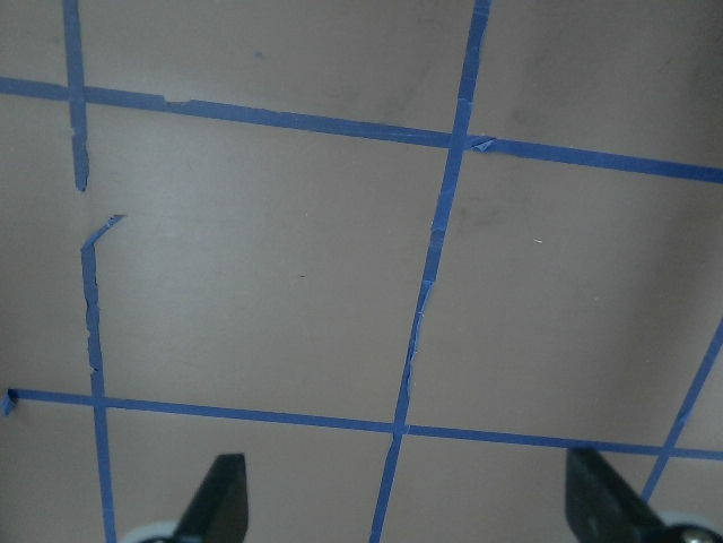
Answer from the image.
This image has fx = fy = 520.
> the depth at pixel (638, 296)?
The depth is 392 millimetres.
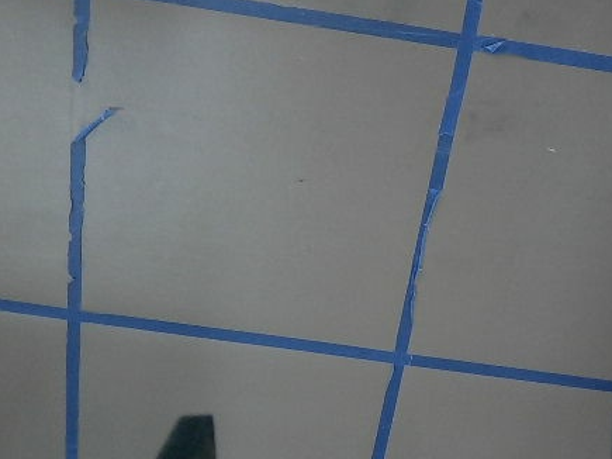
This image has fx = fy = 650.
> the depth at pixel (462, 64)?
The depth is 407 millimetres.
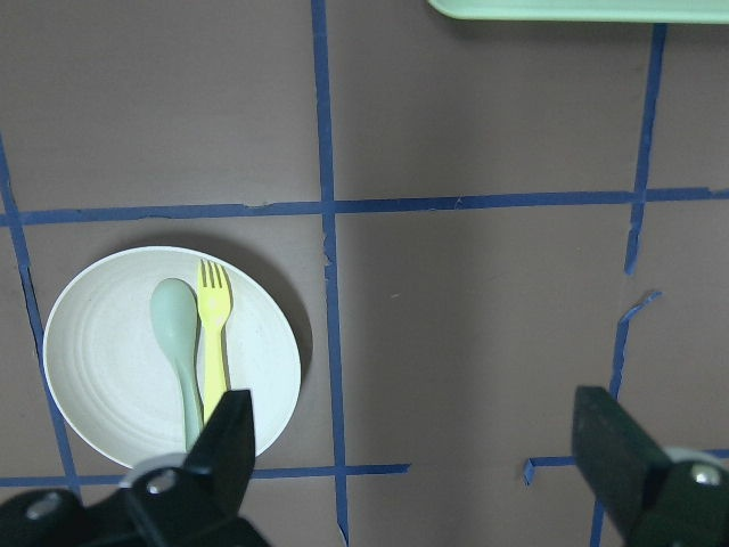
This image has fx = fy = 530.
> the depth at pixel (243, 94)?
The depth is 382 millimetres.
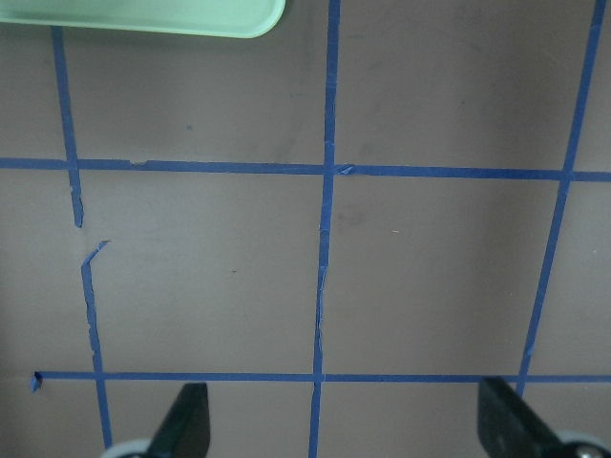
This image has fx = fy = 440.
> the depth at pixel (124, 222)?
The depth is 435 millimetres.
